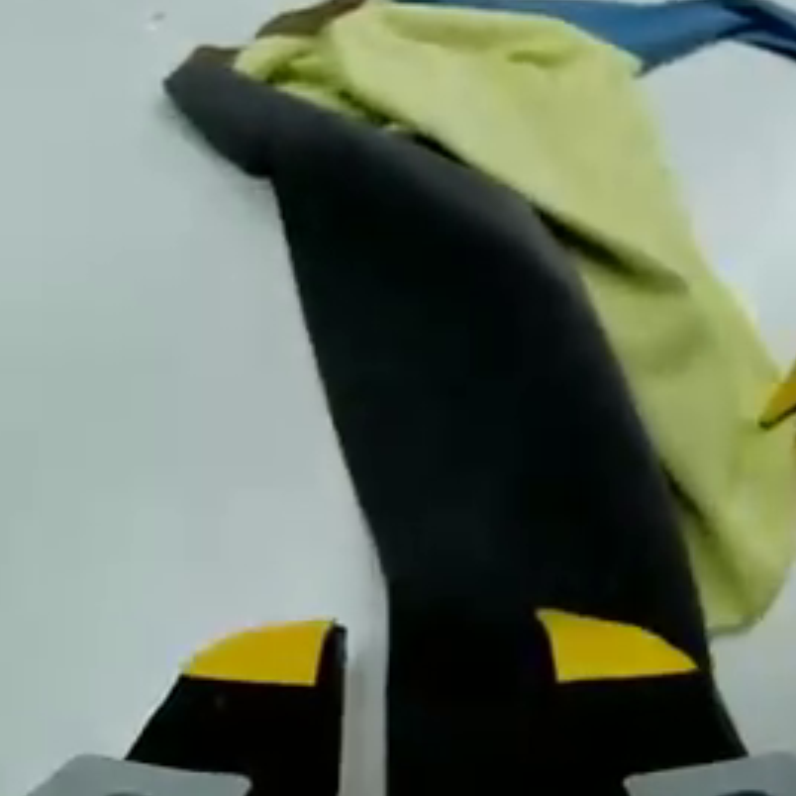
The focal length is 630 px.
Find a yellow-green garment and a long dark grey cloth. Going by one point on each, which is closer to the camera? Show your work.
Yellow-green garment: at (530, 99), depth ~ 27.1 cm
Long dark grey cloth: at (503, 467), depth ~ 15.3 cm
Depths: 15.3 < 27.1
Closer to the camera: long dark grey cloth
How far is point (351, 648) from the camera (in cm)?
13.1
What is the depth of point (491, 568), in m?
0.14
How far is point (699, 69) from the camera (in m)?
0.36
